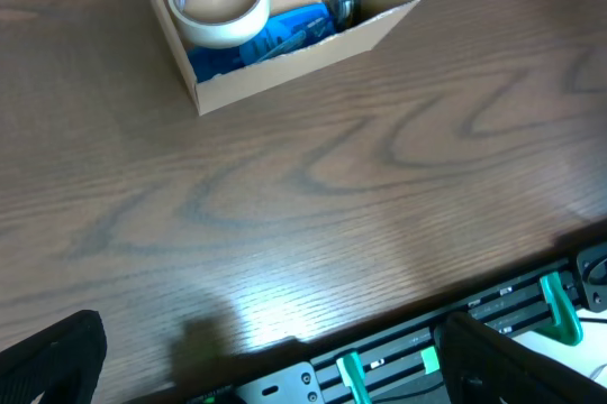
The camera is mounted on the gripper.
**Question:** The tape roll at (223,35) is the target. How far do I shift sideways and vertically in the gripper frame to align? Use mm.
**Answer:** Left by 40 millimetres; up by 65 millimetres

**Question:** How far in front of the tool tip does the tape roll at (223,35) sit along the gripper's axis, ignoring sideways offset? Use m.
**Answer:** 0.276 metres

